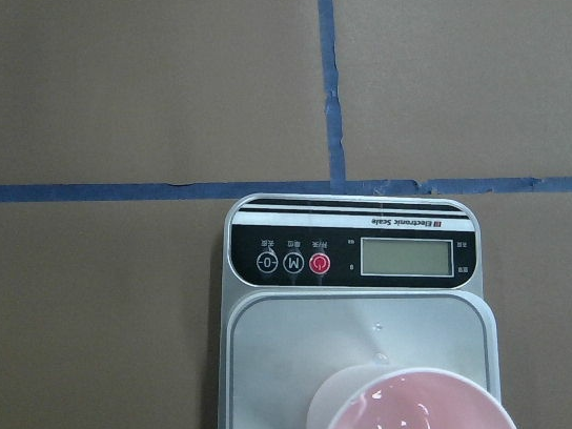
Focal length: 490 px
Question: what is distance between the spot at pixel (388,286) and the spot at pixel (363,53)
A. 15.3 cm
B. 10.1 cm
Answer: A. 15.3 cm

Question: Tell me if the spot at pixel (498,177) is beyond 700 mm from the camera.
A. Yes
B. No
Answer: B. No

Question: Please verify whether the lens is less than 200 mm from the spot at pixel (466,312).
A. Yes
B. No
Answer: B. No

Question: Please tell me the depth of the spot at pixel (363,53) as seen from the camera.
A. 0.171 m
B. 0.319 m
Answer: B. 0.319 m

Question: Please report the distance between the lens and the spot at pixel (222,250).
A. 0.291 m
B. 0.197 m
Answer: A. 0.291 m

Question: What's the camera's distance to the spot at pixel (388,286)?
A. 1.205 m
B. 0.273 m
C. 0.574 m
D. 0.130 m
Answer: B. 0.273 m

